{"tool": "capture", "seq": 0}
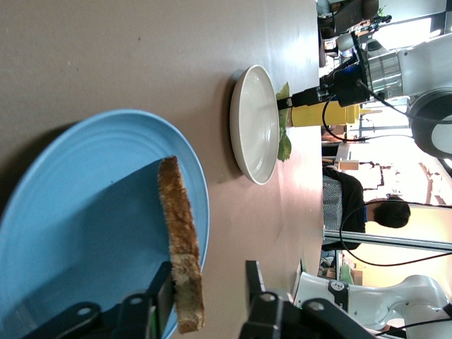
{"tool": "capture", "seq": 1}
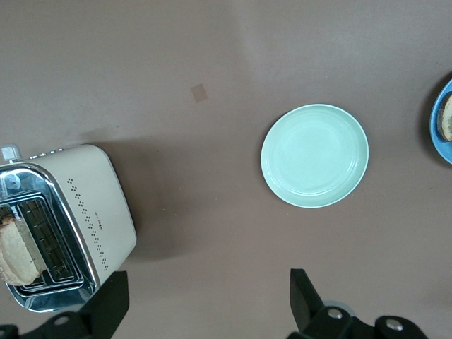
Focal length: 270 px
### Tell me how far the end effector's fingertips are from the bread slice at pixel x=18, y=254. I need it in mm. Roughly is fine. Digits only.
381

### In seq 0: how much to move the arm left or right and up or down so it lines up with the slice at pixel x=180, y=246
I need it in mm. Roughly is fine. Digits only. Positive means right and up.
-17, 20

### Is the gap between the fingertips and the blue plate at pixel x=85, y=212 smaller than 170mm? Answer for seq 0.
Yes.

